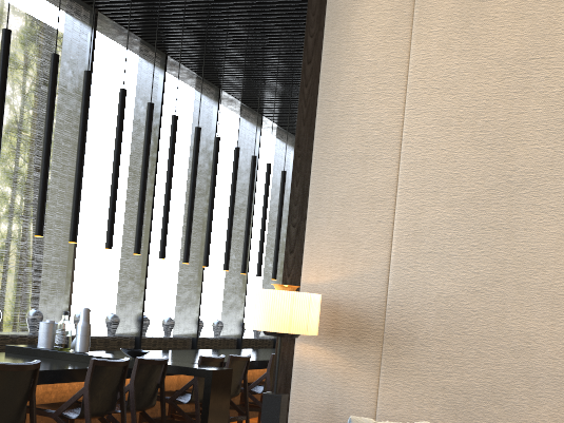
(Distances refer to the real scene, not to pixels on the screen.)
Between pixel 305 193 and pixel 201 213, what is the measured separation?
6.74 meters

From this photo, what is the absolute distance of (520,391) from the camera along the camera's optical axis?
4.59 meters

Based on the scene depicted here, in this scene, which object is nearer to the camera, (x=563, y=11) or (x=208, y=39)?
(x=563, y=11)

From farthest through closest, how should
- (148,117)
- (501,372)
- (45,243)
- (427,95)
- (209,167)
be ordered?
(209,167) > (45,243) > (148,117) > (427,95) > (501,372)

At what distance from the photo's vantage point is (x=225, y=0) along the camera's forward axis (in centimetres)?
863

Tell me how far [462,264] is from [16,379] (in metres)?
2.40

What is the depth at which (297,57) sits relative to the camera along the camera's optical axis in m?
10.2

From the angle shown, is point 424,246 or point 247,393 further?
point 247,393

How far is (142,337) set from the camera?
1042cm

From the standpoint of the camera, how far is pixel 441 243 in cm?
482

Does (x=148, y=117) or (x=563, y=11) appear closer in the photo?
(x=563, y=11)

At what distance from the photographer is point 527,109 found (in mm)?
4770

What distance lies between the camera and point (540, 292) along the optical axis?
463cm

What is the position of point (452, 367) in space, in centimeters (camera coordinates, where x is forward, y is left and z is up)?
(472, -86, -79)

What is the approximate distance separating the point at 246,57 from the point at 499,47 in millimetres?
5827

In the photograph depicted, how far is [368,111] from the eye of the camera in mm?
5047

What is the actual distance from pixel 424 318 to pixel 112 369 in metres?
2.07

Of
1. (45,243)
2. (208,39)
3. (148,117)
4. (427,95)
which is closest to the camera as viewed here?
(427,95)

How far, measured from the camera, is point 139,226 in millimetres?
7718

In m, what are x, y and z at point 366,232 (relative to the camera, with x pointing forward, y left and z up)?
(4.96, -0.44, -0.11)

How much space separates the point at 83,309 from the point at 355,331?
2.86m

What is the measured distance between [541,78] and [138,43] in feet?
20.1

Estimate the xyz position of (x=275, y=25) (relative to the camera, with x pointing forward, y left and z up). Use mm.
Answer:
(9223, 69, 1766)
